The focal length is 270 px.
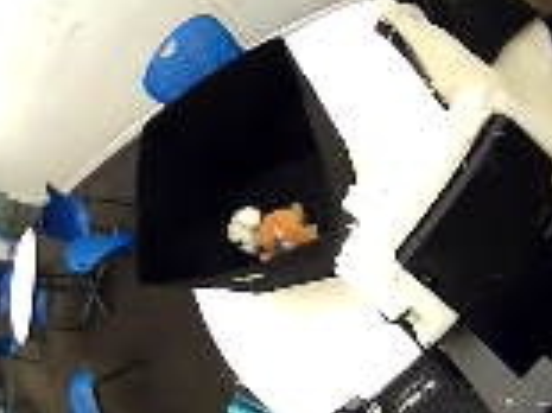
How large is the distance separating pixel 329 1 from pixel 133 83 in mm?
1712

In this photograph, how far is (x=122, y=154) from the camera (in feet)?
9.543

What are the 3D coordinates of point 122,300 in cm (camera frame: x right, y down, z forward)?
(-144.0, 85.5, 217.4)

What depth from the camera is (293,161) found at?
0.591m

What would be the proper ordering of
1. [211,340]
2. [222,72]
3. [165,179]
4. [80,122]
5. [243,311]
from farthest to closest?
[80,122], [211,340], [243,311], [165,179], [222,72]

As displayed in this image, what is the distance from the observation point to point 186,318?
68.81 inches

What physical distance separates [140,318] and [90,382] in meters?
0.725

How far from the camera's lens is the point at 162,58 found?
104.6 cm

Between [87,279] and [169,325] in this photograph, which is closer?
[169,325]

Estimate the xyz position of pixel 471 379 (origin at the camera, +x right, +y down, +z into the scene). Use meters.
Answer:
(0.316, 0.263, 0.306)

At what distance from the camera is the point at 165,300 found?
1909 millimetres

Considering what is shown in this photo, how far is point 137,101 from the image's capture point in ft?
7.520

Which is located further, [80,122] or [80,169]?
[80,169]

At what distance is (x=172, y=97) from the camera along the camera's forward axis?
108.8 cm

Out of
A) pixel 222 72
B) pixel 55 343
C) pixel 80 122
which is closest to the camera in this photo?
pixel 222 72

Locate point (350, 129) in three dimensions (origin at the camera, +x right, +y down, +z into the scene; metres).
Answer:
(0.161, -0.168, 0.563)

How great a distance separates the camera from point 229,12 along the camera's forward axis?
5.449 ft

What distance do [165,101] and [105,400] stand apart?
2.698 metres

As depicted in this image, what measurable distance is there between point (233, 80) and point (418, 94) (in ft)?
1.267

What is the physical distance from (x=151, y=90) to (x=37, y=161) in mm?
2887

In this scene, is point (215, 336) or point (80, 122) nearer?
point (215, 336)

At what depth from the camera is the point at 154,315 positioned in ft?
6.270

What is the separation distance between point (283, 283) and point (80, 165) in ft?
11.961
